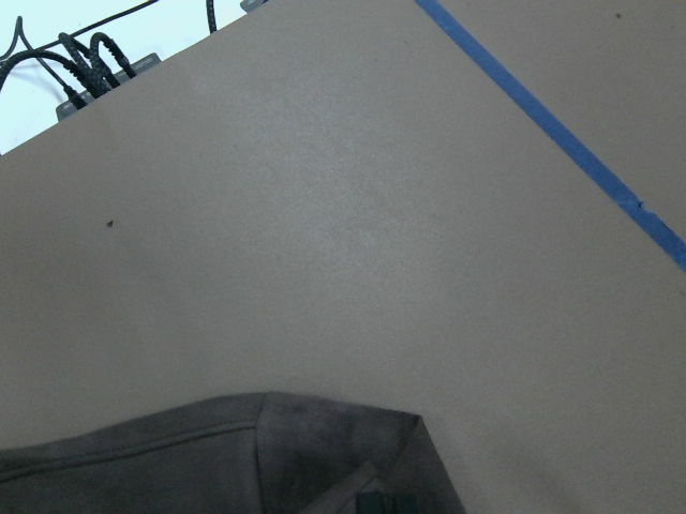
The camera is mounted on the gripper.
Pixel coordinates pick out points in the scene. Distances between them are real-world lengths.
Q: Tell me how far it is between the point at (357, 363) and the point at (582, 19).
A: 22.7 cm
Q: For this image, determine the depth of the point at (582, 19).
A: 27.6 cm
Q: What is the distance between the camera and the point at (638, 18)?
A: 27.3 cm
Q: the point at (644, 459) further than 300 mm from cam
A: no
